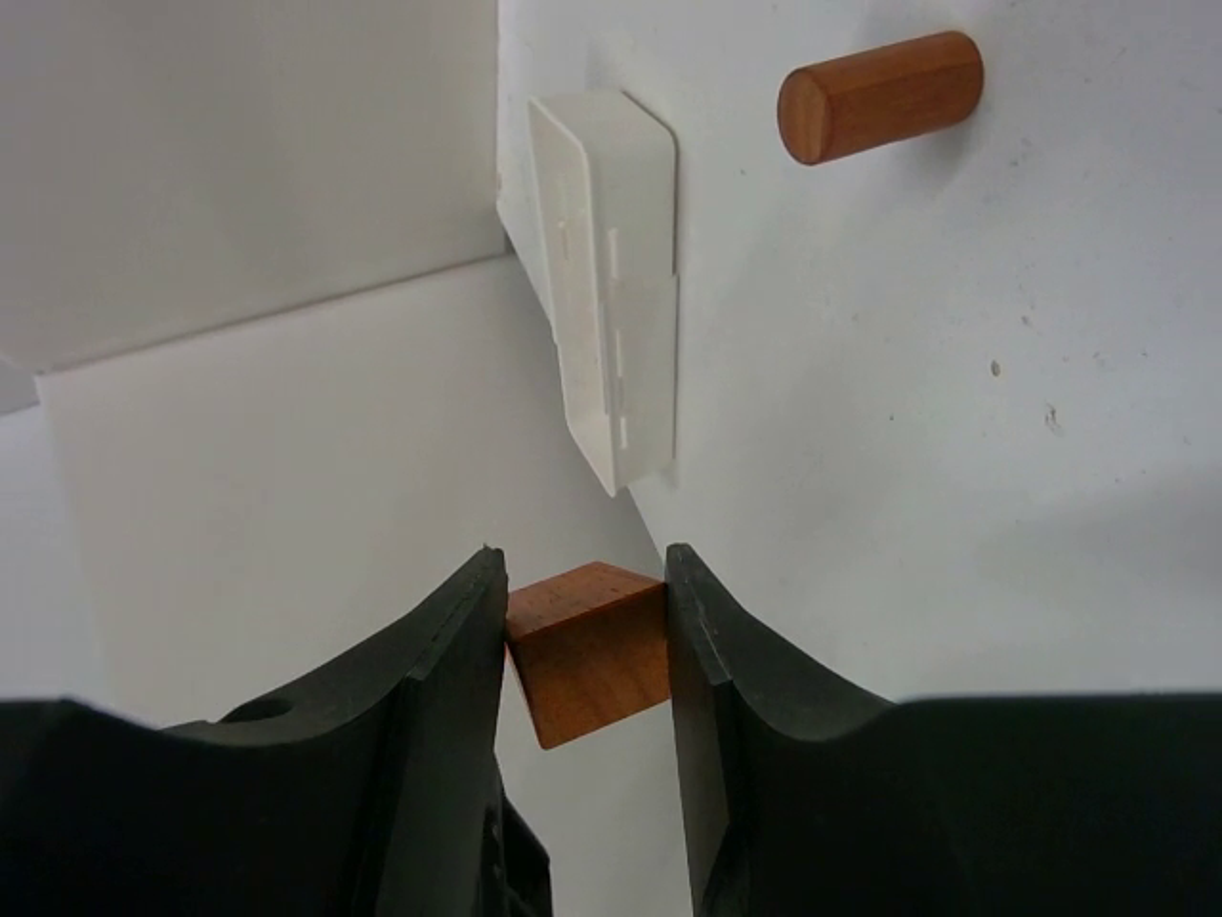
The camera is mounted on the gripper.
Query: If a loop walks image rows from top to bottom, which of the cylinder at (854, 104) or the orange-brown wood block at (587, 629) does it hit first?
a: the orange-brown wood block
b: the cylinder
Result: b: the cylinder
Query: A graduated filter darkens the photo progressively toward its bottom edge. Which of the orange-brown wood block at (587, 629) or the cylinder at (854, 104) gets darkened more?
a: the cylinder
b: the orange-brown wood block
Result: b: the orange-brown wood block
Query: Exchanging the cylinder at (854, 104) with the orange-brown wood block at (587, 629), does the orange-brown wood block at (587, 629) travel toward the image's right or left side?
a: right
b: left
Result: a: right
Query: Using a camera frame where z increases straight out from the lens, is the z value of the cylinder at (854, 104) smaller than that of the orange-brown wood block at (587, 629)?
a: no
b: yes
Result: a: no
